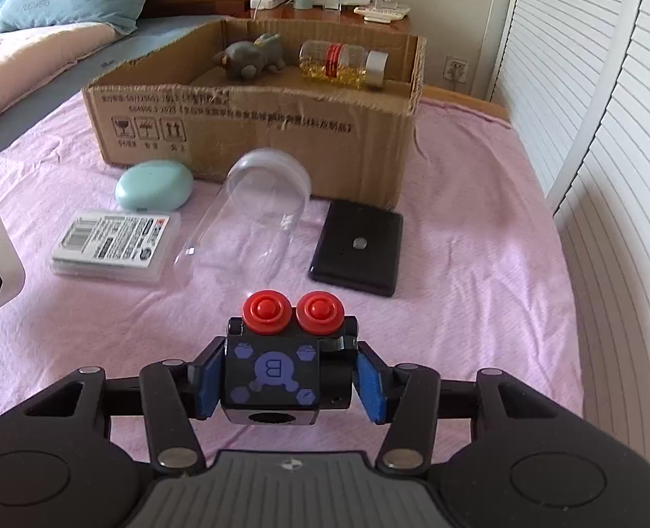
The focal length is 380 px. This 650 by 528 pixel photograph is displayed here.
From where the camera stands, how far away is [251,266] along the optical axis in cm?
22.7

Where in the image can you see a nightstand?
[334, 18]

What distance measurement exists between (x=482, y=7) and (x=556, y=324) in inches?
49.66

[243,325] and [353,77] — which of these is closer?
[243,325]

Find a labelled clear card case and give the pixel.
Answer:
(112,245)

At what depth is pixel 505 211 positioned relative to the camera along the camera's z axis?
276mm

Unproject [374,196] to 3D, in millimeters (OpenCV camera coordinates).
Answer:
(33, -45, 252)

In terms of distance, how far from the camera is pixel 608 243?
417mm

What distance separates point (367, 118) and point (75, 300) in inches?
8.21

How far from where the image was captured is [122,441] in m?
0.15

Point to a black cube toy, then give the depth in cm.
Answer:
[283, 368], 12.8 cm

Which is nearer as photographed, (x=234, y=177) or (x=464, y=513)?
(x=464, y=513)

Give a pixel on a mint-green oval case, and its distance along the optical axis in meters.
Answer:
(154, 181), 0.243 meters

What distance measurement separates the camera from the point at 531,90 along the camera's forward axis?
0.81m

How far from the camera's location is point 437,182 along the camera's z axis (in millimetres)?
298

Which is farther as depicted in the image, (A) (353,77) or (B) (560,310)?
(A) (353,77)

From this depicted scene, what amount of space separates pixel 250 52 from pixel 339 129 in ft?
0.67

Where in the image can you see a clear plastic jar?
[248, 214]

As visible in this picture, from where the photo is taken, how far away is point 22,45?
56.3 centimetres

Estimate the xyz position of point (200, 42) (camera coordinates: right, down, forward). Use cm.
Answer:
(-13.8, -25.7, 36.9)

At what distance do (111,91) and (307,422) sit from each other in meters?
0.26

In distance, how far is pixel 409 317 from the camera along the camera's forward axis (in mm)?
210

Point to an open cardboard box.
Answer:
(252,133)
